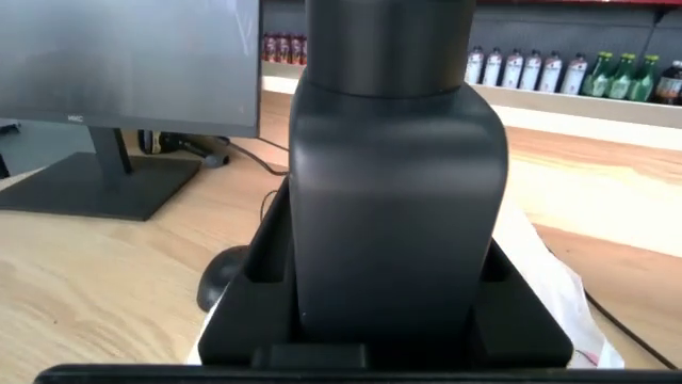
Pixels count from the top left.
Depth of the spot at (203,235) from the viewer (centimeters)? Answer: 43.9
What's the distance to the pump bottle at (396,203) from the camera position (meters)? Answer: 0.057
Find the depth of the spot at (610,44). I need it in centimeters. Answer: 143.4
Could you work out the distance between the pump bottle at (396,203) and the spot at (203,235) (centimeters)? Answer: 42.6
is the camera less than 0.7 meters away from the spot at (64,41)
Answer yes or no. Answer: yes
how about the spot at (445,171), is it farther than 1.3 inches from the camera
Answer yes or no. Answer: yes
